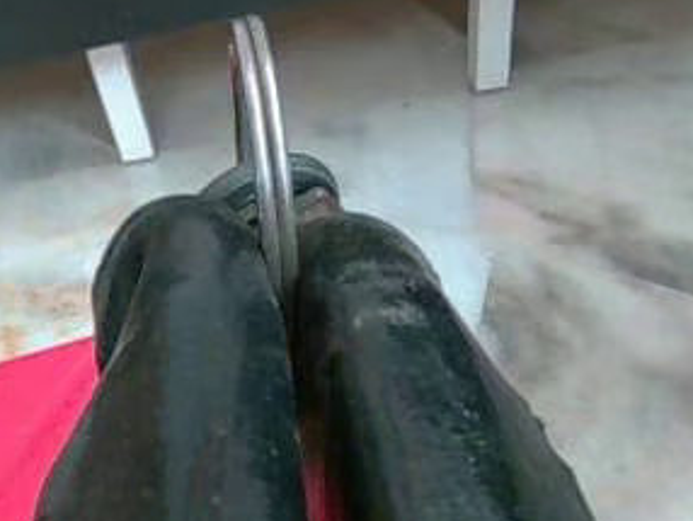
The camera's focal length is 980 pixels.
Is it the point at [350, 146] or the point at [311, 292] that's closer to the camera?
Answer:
point at [311, 292]
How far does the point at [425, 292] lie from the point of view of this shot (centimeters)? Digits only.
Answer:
7.5
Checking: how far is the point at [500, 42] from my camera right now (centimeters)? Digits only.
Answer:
105.0
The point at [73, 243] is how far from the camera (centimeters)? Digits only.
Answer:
99.4
